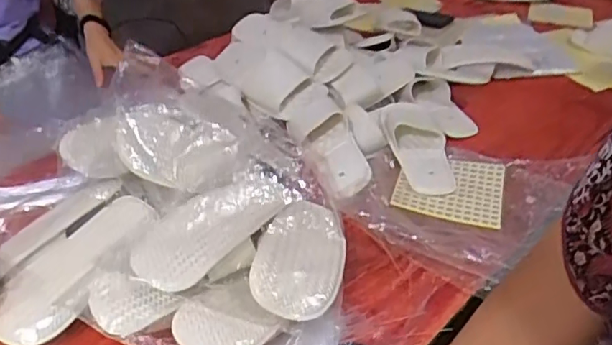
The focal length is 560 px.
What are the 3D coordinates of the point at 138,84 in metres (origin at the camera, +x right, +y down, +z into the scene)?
(-0.319, -0.167, 1.072)

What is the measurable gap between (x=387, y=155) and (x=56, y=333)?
58.2 centimetres

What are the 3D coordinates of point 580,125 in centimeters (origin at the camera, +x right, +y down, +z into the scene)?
(53.0, -9.1, 108.8)

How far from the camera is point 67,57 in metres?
1.364

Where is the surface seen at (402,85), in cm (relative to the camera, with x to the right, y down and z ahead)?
(19.1, -17.1, 111.4)

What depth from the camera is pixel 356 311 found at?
0.719 meters

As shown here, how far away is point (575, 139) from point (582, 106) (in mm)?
100

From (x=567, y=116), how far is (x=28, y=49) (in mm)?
1212

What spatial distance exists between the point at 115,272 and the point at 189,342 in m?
0.128

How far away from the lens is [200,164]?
814 millimetres

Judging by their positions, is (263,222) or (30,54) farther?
(30,54)

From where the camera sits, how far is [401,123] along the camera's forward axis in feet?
3.322

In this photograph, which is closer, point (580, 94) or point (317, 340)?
point (317, 340)

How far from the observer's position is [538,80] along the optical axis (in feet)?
3.965

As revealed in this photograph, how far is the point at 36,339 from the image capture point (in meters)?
0.666

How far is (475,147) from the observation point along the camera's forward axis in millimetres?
1018

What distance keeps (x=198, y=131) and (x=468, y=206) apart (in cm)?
44.4

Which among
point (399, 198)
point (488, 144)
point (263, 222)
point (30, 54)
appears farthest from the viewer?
point (30, 54)

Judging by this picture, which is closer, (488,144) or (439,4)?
(488,144)

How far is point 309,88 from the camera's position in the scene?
1.034m

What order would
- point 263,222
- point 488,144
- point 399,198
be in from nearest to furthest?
1. point 263,222
2. point 399,198
3. point 488,144

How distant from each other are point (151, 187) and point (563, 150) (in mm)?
746

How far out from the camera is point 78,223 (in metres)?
0.769
